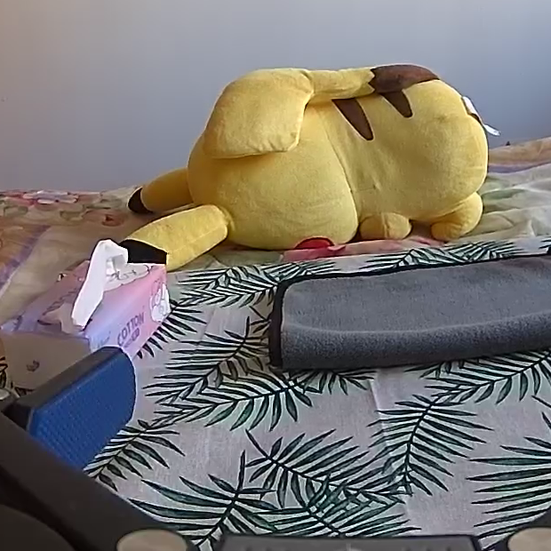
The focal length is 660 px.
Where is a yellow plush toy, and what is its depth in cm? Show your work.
Location: (336, 163)
Edge pixels: (296, 70), (314, 238)
Span in the image = sqrt((314 - 296)^2 + (238 - 70)^2) = 169 px
Real span ≈ 21.0 cm
Distance = focal length * real span / span in the image = 660 * 21.0 / 169 = 82.0 cm
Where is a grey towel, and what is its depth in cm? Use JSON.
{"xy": [447, 314], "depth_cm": 53.8}
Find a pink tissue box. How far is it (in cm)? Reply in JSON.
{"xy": [103, 317], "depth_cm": 47.5}
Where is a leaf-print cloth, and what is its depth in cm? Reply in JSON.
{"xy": [310, 445], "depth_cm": 39.7}
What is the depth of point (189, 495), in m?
0.35
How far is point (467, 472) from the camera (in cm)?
36.1
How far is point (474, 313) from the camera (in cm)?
53.5
